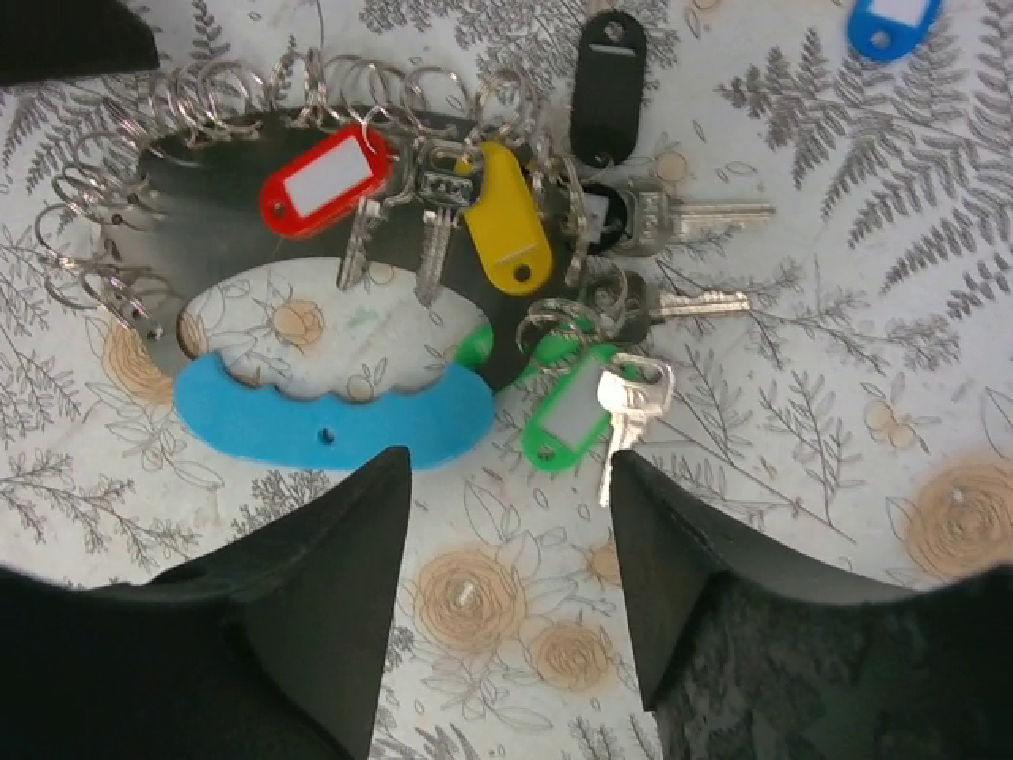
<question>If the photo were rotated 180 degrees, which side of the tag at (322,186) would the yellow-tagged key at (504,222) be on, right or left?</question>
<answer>Left.</answer>
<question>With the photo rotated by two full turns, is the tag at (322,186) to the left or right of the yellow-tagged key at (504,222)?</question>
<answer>Left.</answer>
